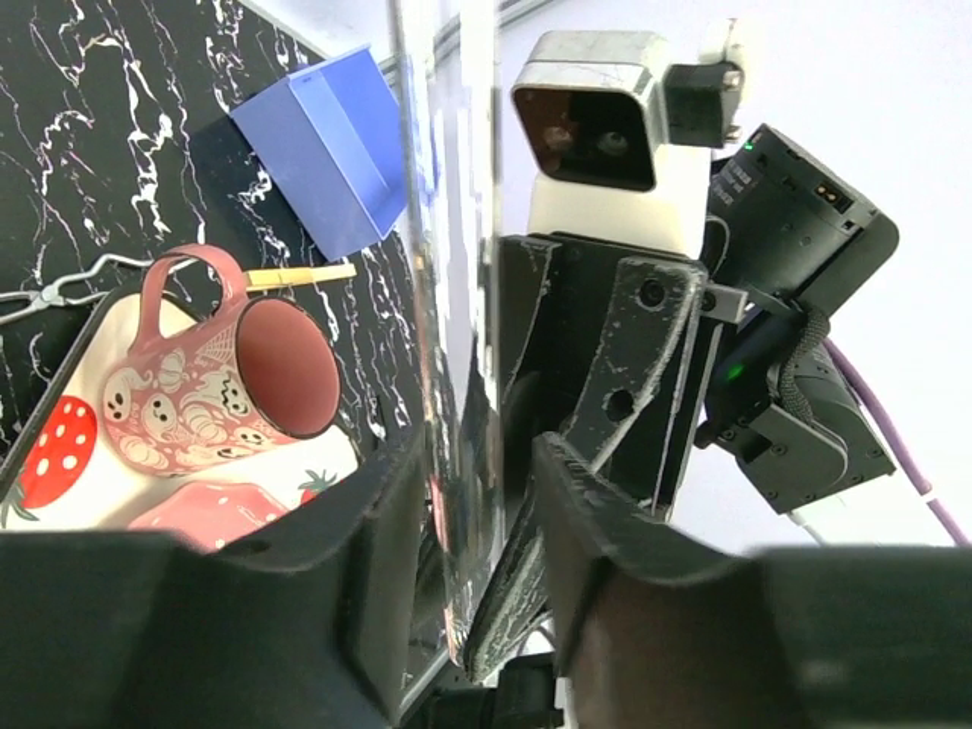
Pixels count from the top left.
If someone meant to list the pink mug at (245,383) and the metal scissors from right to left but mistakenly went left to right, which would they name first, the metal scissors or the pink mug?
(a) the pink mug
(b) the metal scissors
(b) the metal scissors
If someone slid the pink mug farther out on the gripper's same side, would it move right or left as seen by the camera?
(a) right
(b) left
(b) left
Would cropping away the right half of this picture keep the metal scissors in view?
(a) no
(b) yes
(b) yes
